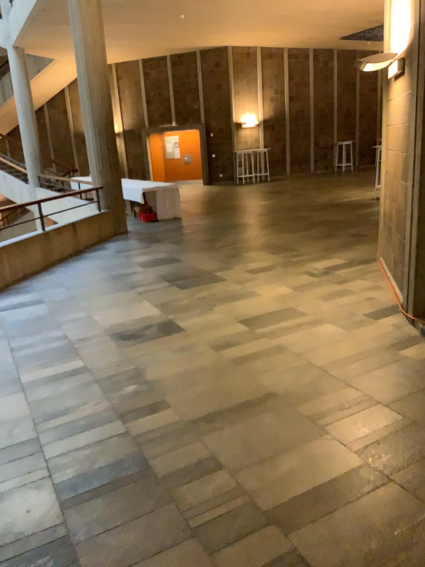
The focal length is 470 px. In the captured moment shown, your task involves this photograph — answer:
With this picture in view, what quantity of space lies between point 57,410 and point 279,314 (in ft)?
6.96

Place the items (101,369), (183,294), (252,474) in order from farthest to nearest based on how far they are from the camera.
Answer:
(183,294)
(101,369)
(252,474)

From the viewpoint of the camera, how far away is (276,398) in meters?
2.91

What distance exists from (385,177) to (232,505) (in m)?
3.90

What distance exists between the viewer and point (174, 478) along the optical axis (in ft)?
7.46

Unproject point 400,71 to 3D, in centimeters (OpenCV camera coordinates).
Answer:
(161, -175, 403)

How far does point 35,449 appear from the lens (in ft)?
8.45

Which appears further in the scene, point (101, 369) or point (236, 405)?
point (101, 369)

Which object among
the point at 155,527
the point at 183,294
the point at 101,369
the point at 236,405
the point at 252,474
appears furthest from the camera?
the point at 183,294

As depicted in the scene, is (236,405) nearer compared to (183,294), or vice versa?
(236,405)

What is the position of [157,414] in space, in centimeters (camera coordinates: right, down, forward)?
(-33, 82, 284)

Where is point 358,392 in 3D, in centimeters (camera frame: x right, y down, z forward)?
(90, 70, 291)

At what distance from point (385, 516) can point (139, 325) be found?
2722mm

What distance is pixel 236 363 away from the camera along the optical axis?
3.42 m

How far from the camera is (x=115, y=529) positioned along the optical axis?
200 cm

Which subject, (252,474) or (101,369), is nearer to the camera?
(252,474)

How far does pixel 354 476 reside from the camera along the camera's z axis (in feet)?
7.21

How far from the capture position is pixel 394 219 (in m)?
4.59

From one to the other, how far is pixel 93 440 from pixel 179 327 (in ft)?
5.38

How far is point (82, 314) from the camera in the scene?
466 centimetres

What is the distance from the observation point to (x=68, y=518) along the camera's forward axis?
6.81 feet

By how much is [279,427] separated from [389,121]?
3.30 m

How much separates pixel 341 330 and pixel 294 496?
6.44 feet
